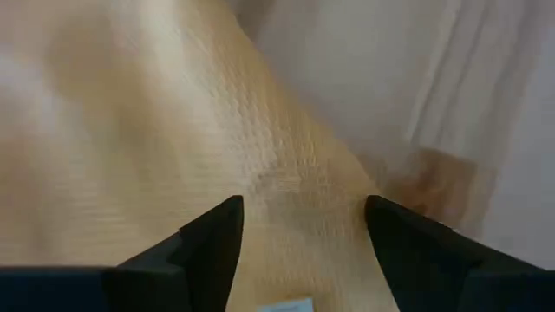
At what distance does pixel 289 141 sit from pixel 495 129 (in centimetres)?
9.2

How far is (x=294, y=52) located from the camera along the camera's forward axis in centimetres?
12.2

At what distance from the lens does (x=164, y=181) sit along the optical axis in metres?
0.130

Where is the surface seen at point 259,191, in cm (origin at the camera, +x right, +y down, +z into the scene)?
(-0.9, 1.4, 12.2)

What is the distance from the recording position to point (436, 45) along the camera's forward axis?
121 millimetres

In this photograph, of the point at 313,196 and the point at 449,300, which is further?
the point at 313,196

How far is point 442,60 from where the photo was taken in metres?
0.122

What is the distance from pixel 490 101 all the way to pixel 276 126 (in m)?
0.095

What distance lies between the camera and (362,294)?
12.2 cm

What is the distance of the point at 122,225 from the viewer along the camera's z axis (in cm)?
13.1

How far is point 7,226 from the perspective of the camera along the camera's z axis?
5.14 inches

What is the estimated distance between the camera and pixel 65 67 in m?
0.131

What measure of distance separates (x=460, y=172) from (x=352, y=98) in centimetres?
5.9

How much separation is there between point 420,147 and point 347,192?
3.9cm

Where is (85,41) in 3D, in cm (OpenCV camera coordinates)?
(-9.1, -5.5, 13.1)
